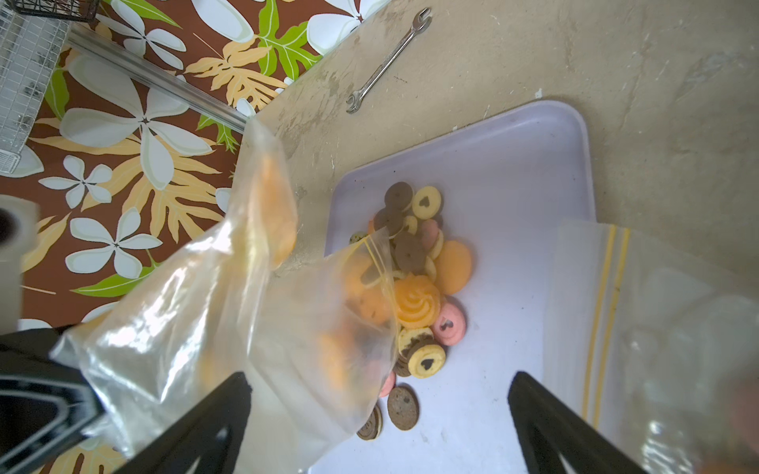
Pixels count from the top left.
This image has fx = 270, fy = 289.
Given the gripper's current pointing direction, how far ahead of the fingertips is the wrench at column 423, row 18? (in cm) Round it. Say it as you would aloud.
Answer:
Thirty-four centimetres.
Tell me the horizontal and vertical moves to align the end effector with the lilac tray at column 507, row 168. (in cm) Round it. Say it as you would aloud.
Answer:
Ten centimetres to the right and four centimetres up.
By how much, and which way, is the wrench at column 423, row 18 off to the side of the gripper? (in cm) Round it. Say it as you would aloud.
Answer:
Five centimetres to the right.
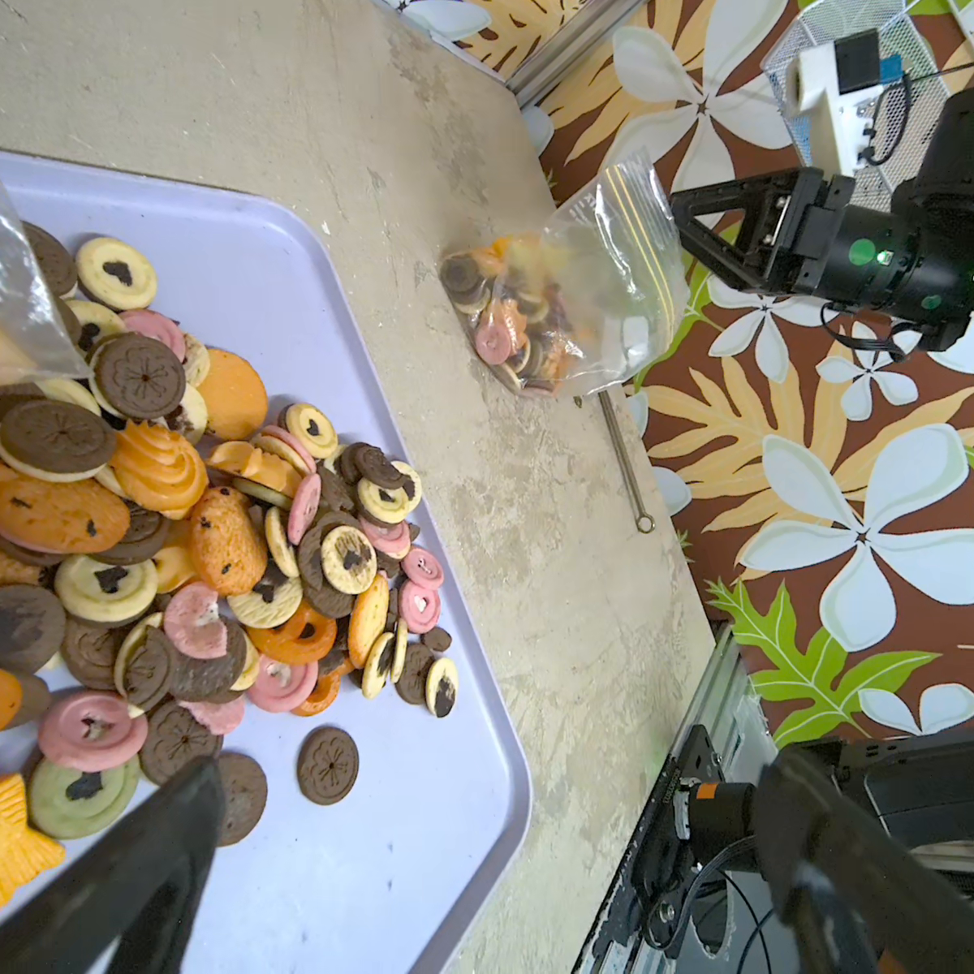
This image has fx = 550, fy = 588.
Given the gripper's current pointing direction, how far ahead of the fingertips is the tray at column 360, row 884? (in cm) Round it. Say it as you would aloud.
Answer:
Eight centimetres.
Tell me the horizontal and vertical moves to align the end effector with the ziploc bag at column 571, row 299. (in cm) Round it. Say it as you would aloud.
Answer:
Six centimetres to the right and one centimetre up.
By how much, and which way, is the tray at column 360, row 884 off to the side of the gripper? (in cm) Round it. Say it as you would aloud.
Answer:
Six centimetres to the left.
